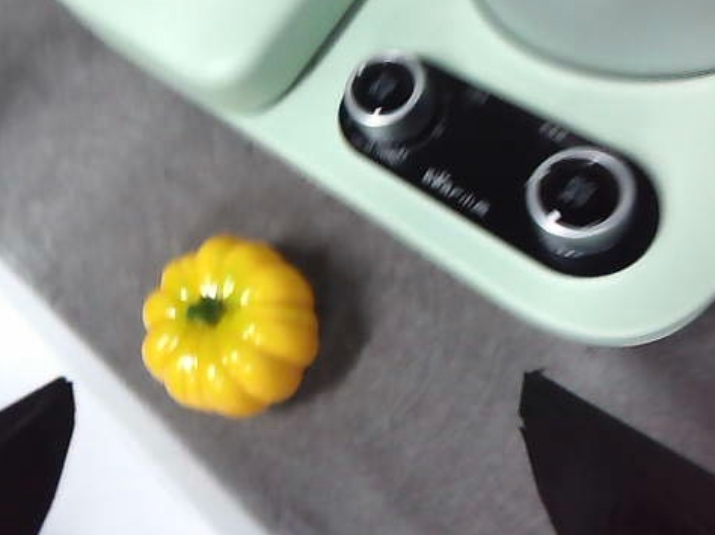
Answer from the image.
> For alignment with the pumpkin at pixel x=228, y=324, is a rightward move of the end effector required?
Nope.
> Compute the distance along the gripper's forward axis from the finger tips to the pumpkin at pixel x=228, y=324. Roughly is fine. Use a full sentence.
In the gripper's forward direction, the gap from the tips to the pumpkin at pixel x=228, y=324 measures 16 cm.
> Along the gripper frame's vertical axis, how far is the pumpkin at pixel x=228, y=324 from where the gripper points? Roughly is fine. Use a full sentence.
For the arm to point straight at the pumpkin at pixel x=228, y=324, its up/down shift in gripper coordinates is 7 cm down.
